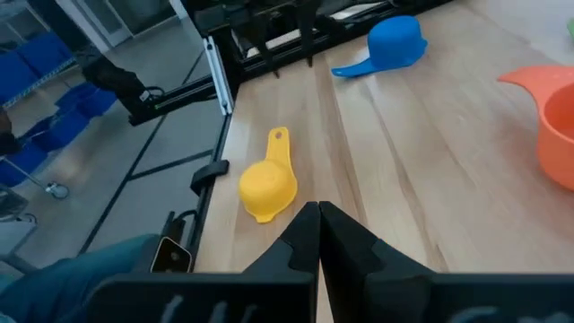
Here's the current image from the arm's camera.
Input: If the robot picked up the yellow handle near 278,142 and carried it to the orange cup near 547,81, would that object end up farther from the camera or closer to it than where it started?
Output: closer
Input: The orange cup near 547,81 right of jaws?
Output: yes
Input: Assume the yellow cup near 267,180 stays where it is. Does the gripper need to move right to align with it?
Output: no
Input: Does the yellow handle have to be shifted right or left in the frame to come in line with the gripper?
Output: right
